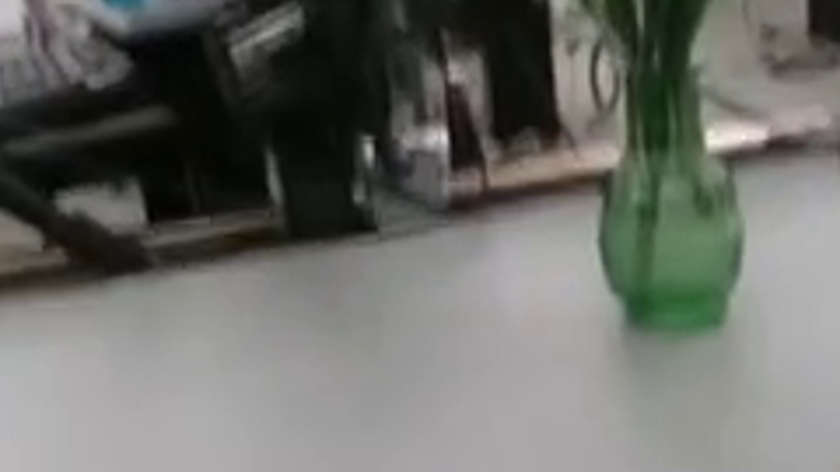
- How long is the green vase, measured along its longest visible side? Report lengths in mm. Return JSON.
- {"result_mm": 122}
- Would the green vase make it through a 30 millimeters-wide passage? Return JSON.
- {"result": false}
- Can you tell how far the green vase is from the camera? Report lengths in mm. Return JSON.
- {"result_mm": 559}
